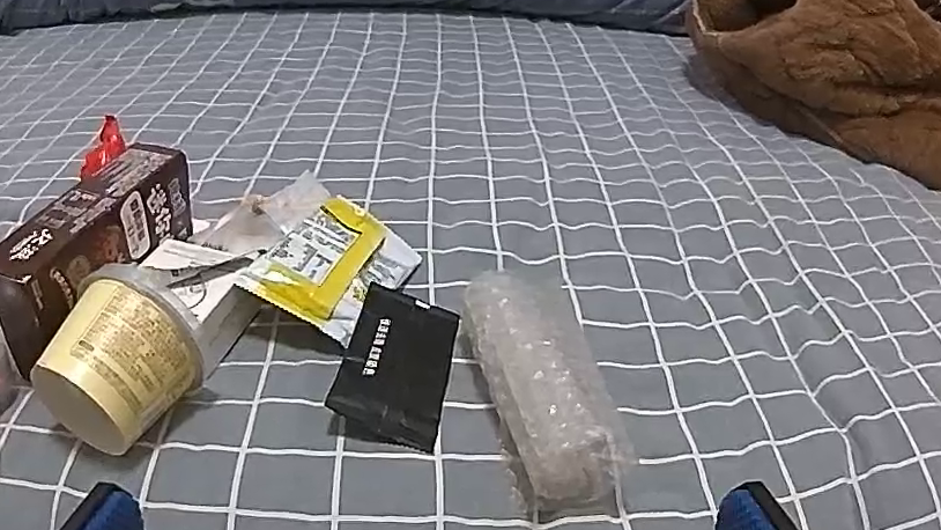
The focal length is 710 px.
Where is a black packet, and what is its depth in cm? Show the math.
Pixel: (397, 365)
Opposite edges: (342, 354), (448, 378)
Size in the image = sqrt((448 - 342)**2 + (378 - 354)**2) = 109 px
Actual size ~ 6.1 cm
Depth = focal length * actual size / size in the image = 710 * 6.1 / 109 = 39.7 cm
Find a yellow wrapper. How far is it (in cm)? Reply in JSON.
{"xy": [321, 256], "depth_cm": 43.9}
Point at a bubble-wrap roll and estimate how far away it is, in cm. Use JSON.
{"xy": [540, 399], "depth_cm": 34.5}
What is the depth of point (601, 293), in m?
0.48
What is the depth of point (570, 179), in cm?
60.1
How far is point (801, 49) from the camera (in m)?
0.67
